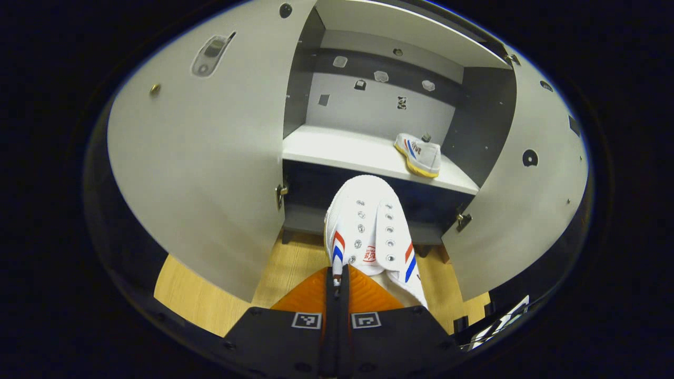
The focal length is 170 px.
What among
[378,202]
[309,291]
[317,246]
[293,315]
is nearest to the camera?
[293,315]

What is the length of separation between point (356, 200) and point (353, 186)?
23 mm

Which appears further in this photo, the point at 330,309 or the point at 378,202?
the point at 378,202

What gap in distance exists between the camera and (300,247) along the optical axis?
1.424ft

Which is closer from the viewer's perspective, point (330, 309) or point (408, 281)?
point (330, 309)

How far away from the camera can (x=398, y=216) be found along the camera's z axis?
0.16 m

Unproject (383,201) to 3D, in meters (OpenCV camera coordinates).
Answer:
(0.051, 0.013, 0.177)

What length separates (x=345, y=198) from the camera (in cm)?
18.0

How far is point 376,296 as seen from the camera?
0.08 m

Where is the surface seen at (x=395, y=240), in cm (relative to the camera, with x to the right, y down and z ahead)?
(5.3, 5.0, 14.0)

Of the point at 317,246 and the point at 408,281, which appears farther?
the point at 317,246

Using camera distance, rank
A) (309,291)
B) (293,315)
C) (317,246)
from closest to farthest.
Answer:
(293,315)
(309,291)
(317,246)

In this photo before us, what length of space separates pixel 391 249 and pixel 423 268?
0.42 m

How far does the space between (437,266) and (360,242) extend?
19.21 inches

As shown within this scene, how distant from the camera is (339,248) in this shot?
137mm

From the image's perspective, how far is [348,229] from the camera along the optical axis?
0.15 meters

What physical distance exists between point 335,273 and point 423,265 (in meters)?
0.46

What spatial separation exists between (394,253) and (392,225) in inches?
1.37

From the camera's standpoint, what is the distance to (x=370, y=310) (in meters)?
0.07

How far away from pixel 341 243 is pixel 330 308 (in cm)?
7.2

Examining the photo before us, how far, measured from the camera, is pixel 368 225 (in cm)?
15.6

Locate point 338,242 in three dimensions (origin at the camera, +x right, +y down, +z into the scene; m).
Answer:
(0.002, 0.050, 0.140)

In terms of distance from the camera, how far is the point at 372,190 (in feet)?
0.63
